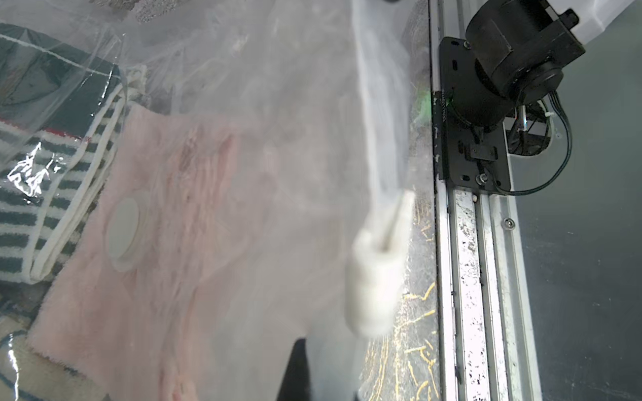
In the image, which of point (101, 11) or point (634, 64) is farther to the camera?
point (634, 64)

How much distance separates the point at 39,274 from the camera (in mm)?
268

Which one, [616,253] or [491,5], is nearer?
[491,5]

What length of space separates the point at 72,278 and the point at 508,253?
0.396 m

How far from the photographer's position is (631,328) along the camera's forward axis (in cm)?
34.5

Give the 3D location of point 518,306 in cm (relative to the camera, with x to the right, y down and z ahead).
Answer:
(19.1, 9.4, 33.8)

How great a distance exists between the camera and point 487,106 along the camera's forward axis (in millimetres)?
350

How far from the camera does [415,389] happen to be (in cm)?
30.8

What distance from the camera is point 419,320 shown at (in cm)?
32.6

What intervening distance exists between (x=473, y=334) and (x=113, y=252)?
32.5cm

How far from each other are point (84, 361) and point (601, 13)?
1.453ft

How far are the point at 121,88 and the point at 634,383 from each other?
22.17 inches

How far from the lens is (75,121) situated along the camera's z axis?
313mm

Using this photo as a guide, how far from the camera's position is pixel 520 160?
0.390m

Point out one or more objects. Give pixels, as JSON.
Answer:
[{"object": "folded pink towel", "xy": [184, 174]}, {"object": "white slider clip", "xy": [374, 279]}]

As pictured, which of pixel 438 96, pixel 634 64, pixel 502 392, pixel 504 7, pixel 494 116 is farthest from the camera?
pixel 634 64

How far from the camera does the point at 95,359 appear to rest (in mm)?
269

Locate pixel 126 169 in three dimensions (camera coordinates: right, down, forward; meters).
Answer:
(-0.177, -0.028, 0.309)
